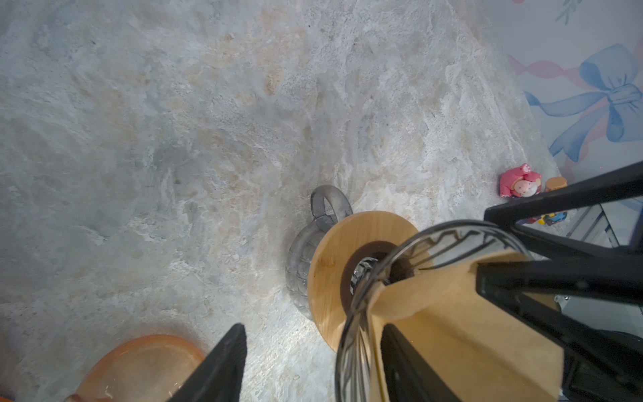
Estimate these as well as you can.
point (391,193) vs point (200,328) farther: point (391,193)
nearer of point (546,134) and point (528,323): point (528,323)
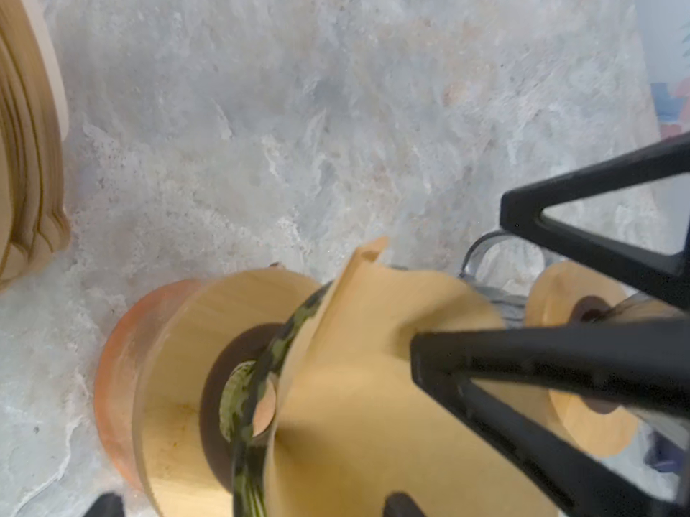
point (514,9) vs point (665,71) farther: point (665,71)
nearer of point (240,311) and point (164,101): point (240,311)
